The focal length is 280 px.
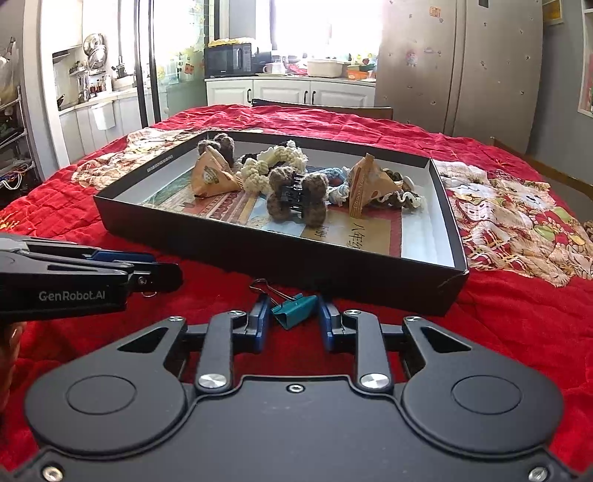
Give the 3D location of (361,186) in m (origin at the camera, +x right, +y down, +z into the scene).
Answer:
(0.058, -0.042, 0.235)

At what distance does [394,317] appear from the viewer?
16.2cm

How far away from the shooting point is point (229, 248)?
184mm

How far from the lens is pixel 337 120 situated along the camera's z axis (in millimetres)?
578

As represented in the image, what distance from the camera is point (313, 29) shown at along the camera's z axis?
181.6 cm

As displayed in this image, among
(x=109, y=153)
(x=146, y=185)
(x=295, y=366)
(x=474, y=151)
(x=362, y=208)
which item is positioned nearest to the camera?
(x=295, y=366)

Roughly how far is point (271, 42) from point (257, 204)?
2.358 meters

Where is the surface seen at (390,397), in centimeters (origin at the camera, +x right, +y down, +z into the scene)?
(2.1, 3.6, 5.1)

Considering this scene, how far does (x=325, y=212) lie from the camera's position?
231 mm

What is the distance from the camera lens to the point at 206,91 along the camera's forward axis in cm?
207.5

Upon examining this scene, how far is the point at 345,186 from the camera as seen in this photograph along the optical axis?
0.867 ft

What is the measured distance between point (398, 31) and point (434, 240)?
4.423ft

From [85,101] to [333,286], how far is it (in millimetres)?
4038

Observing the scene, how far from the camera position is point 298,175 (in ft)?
0.784

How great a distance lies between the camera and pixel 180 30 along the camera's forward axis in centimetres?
162.4

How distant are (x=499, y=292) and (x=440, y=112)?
4.356 feet

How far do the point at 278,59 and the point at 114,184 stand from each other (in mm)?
2096

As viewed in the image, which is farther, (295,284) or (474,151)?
(474,151)

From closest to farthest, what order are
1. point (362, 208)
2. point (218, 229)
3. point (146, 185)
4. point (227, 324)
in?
point (227, 324), point (218, 229), point (362, 208), point (146, 185)

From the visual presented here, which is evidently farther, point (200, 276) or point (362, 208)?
point (362, 208)

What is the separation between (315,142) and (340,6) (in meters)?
2.141

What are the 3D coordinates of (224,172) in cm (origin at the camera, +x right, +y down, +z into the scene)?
(-7.5, -6.5, 28.1)

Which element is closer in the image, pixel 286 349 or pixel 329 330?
pixel 329 330
